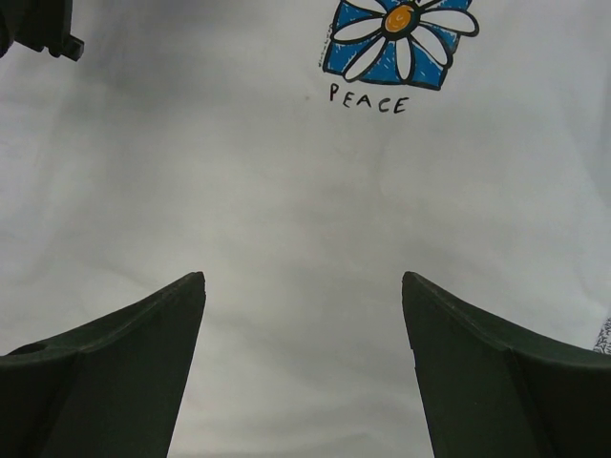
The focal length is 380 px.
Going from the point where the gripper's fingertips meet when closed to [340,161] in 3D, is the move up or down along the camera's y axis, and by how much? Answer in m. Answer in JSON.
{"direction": "up", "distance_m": 0.063}

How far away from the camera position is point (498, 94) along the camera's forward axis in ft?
0.650

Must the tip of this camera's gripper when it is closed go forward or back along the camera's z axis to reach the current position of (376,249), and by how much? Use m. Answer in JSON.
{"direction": "forward", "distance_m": 0.076}

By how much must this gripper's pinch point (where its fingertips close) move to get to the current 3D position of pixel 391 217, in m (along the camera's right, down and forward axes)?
(0.052, -0.029, 0.072)

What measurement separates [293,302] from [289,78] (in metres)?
0.144

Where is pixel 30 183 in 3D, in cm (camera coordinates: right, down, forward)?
(-23.9, -4.3, 32.1)

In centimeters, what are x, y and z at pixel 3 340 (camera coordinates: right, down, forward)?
(-28.3, 10.0, 34.7)

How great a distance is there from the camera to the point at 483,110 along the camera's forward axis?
0.201 m

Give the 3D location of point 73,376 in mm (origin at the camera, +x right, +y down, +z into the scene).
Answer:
(-41, 25, 65)

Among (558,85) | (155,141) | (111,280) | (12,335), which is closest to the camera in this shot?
(558,85)

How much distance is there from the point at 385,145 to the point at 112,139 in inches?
8.25

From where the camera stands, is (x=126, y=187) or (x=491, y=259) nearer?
(x=491, y=259)

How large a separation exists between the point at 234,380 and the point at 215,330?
0.037 m

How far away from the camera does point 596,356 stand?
0.070 metres

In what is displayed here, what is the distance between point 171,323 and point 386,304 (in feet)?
0.475

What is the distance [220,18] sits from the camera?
252 millimetres

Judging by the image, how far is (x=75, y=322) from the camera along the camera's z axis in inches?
12.35

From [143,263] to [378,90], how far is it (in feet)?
0.685

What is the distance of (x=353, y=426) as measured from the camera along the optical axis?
0.236 meters

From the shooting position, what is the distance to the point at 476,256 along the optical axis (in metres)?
0.207

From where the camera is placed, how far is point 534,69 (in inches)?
7.54

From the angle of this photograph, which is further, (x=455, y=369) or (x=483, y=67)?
(x=483, y=67)

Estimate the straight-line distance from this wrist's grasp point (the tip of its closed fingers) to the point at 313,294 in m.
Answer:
0.093

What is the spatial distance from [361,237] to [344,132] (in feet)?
0.212

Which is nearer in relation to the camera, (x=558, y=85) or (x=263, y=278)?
(x=558, y=85)

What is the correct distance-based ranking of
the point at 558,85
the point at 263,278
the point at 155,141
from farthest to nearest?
the point at 155,141
the point at 263,278
the point at 558,85

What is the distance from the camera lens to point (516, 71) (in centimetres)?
19.4
